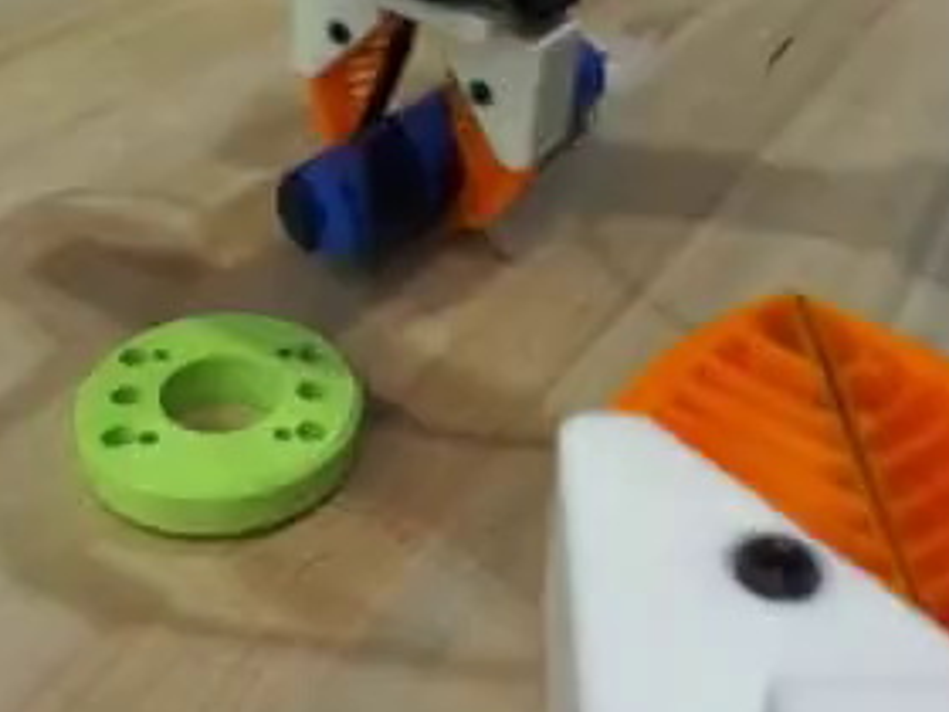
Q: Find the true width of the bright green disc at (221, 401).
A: 84mm
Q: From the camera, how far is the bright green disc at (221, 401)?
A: 408mm
